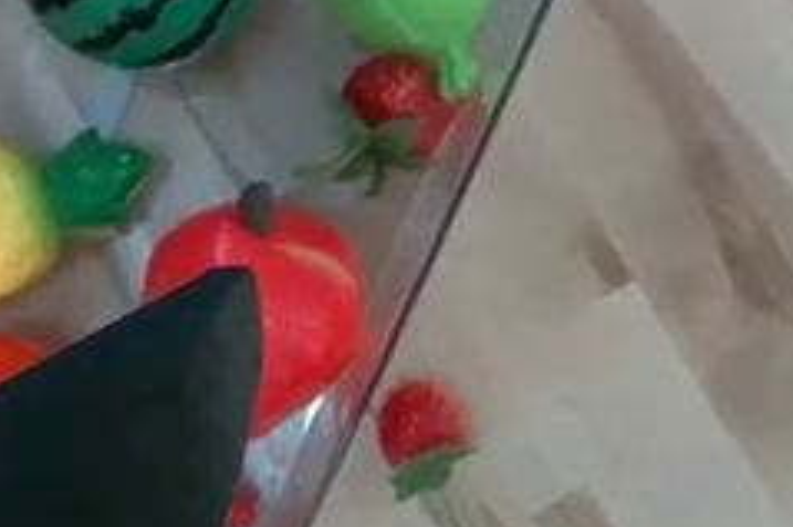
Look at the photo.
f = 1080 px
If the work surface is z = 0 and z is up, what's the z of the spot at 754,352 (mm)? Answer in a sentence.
Its height is 0 millimetres.
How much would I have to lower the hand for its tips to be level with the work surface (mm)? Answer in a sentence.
The drop is 216 millimetres.
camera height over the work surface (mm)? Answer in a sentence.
It's 325 millimetres up.
